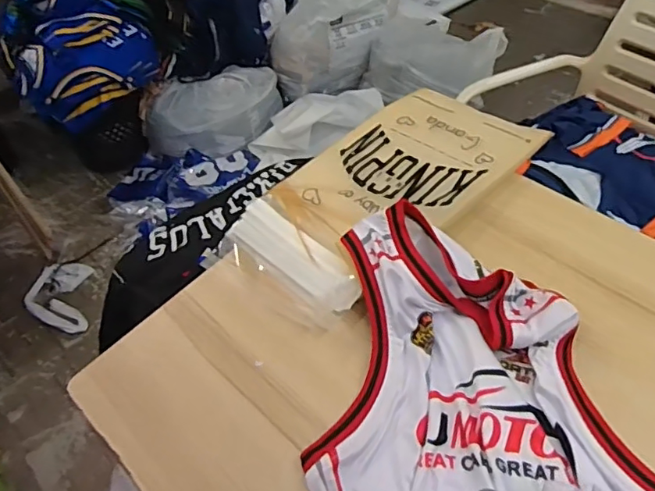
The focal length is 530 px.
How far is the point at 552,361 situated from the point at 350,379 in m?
0.204

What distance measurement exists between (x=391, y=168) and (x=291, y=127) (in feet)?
3.712

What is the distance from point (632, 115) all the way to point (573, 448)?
2.598 feet

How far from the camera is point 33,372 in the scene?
1.284 m

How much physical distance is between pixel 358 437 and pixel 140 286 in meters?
0.469

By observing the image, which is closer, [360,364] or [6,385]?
[360,364]

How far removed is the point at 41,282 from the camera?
1532mm

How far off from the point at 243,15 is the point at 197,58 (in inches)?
9.52

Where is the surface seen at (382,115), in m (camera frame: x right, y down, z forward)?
(0.084, -0.200, 0.817)

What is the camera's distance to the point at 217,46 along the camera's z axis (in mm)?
1821

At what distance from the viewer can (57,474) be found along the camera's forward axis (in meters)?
1.173

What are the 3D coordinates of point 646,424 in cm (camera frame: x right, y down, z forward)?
(30.0, 16.8, 51.9)

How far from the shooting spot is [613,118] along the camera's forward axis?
101.7 centimetres

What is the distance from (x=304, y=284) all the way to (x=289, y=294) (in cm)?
2.2

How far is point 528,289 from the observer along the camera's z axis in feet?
1.921

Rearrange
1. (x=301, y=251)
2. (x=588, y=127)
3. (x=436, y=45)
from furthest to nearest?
(x=436, y=45), (x=588, y=127), (x=301, y=251)

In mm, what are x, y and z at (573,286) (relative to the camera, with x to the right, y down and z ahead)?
(278, 46, 615)

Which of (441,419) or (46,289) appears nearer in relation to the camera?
(441,419)

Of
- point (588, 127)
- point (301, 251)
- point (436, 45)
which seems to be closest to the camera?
point (301, 251)

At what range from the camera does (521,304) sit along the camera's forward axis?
58.1 centimetres

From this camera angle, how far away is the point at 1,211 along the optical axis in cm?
176.3

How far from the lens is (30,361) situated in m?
1.325

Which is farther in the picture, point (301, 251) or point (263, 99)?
point (263, 99)
